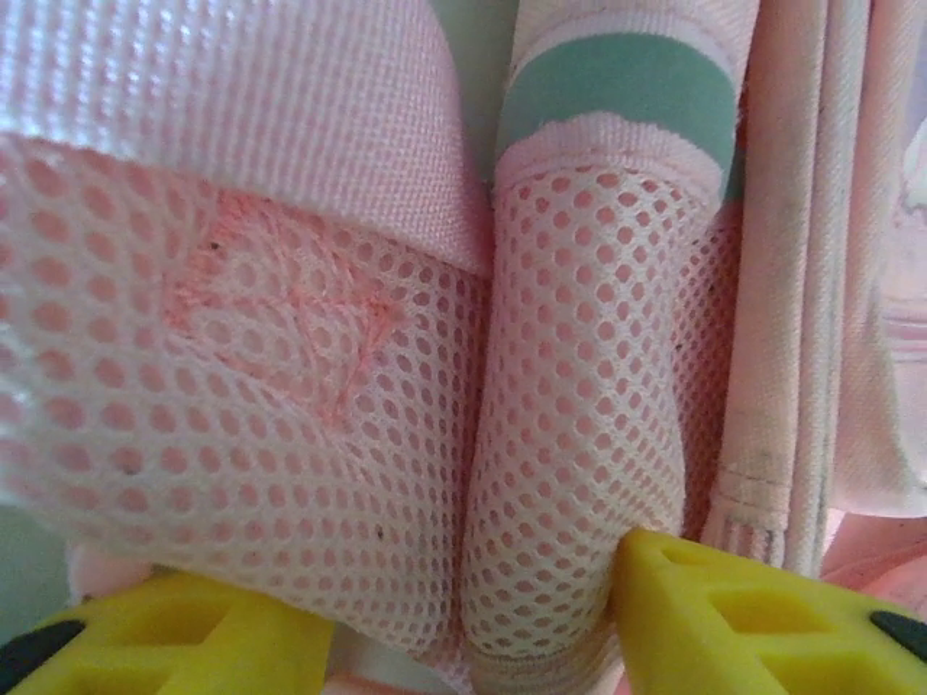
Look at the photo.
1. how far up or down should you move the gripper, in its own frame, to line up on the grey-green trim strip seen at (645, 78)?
Up 7.1 cm.
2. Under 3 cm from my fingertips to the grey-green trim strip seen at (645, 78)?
No.
